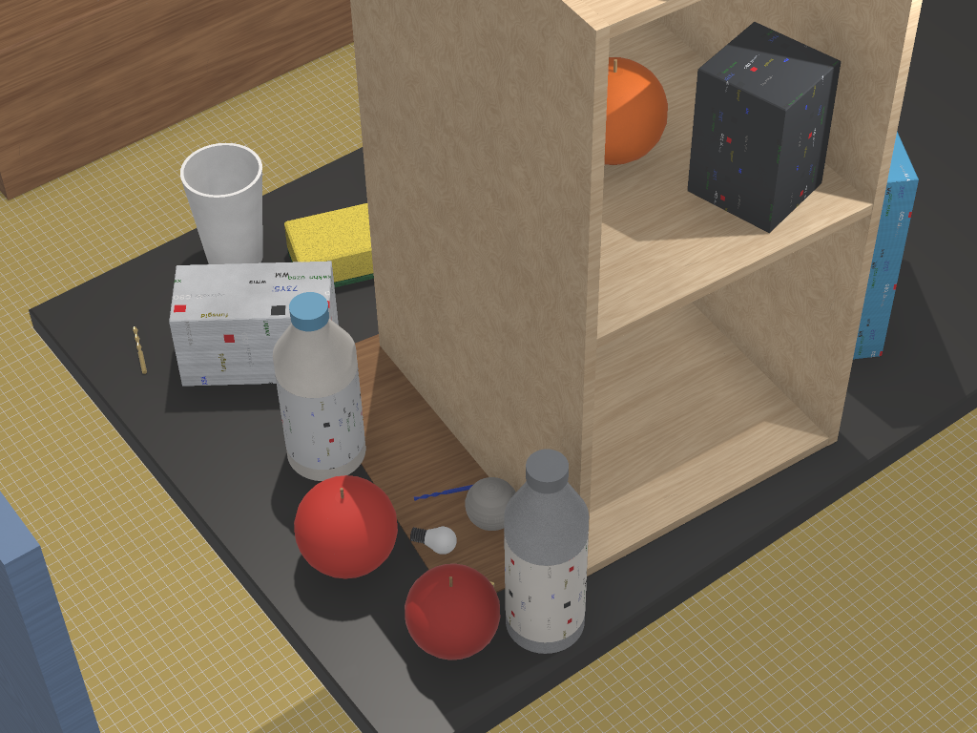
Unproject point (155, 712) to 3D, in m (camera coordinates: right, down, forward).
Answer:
(-0.415, 0.430, 2.284)

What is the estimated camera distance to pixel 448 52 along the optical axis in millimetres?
1236

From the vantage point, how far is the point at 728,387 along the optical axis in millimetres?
1567

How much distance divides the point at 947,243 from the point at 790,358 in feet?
0.872

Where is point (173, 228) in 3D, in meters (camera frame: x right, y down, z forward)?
(-0.494, -0.216, 2.878)

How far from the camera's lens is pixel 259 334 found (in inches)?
60.81

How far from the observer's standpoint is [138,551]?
96.59 inches

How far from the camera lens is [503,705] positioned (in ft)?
4.517

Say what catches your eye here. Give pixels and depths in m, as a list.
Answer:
- box (761,125): 1.254 m

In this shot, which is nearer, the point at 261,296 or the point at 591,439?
the point at 591,439

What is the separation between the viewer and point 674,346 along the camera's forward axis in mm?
1601

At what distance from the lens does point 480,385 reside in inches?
56.94

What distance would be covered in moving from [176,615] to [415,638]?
1.077m

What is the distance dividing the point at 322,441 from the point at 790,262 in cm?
40.1

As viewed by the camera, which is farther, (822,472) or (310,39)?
(310,39)

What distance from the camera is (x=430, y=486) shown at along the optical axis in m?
1.512

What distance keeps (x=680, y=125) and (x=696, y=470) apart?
0.954 ft

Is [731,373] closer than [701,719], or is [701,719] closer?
[731,373]
